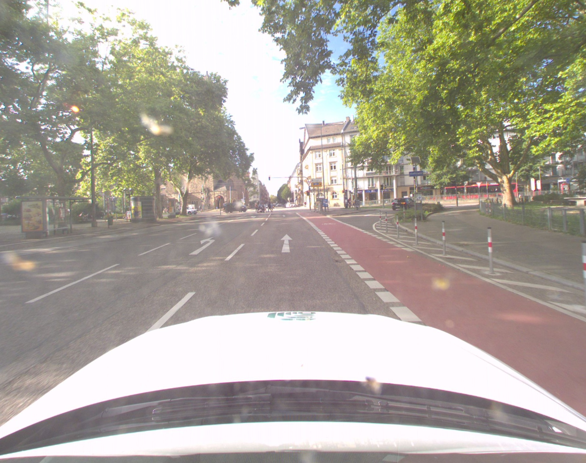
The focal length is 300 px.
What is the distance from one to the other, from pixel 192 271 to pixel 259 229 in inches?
410

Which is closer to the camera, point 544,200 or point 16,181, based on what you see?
point 544,200

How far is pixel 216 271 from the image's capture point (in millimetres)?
6709

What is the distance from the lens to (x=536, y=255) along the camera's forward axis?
290 inches

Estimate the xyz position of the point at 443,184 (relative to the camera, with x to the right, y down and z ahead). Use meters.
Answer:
(32.80, -10.23, 64.52)

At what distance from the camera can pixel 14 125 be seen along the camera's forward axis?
13974mm

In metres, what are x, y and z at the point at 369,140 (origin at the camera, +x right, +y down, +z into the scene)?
(7.84, -9.24, 29.75)

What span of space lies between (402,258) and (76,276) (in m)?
7.79

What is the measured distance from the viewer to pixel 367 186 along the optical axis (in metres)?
73.8

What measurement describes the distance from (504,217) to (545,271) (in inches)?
459

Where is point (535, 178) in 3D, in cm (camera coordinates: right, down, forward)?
(4300, -946, 5279)

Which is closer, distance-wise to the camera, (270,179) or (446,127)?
(446,127)

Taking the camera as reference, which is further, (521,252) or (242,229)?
(242,229)

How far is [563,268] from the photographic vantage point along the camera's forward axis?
6179mm

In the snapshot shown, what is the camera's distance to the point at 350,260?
7.90 meters

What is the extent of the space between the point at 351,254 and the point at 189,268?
440 centimetres

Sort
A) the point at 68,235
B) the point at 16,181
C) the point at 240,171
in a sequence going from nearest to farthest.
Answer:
the point at 68,235
the point at 240,171
the point at 16,181

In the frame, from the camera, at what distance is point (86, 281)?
20.4 feet

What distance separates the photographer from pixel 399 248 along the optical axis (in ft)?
31.2

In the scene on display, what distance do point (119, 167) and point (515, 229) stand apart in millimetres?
39212

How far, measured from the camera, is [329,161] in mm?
76196

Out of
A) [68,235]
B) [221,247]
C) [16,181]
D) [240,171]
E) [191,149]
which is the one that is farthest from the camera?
[16,181]

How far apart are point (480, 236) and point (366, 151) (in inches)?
954
